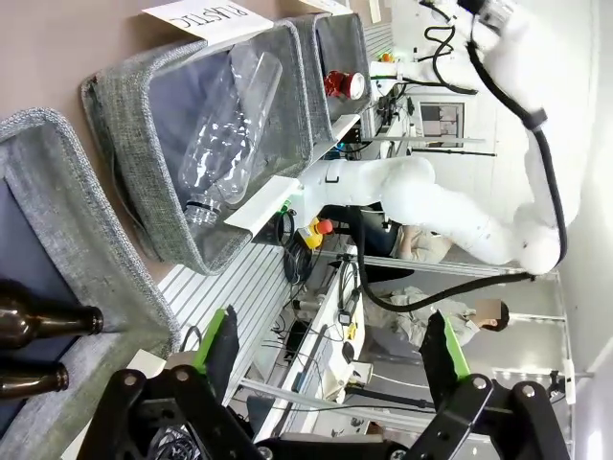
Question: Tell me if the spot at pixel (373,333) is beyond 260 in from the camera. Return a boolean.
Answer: false

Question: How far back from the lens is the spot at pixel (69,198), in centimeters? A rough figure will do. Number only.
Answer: 22

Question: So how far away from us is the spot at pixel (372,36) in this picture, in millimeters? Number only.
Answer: 1723

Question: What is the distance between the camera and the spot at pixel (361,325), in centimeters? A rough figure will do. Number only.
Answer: 151

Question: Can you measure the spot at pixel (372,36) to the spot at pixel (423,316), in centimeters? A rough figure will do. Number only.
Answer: 194

